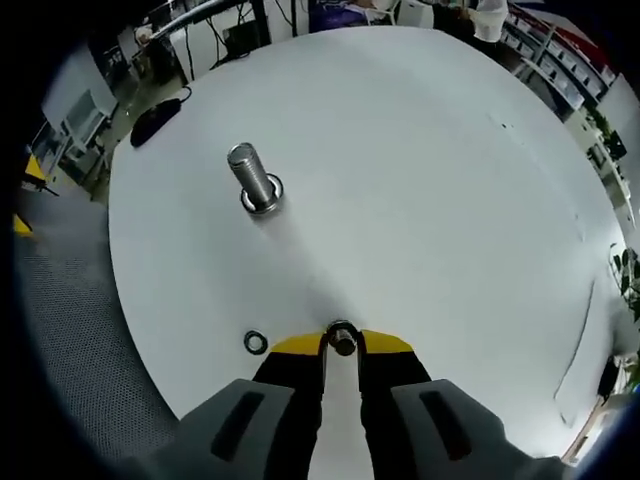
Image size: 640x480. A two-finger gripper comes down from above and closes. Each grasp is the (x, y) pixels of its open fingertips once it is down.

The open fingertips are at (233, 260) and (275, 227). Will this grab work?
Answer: No

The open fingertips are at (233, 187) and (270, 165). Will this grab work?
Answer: Yes

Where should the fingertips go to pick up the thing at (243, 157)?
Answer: [[229, 195], [279, 165]]

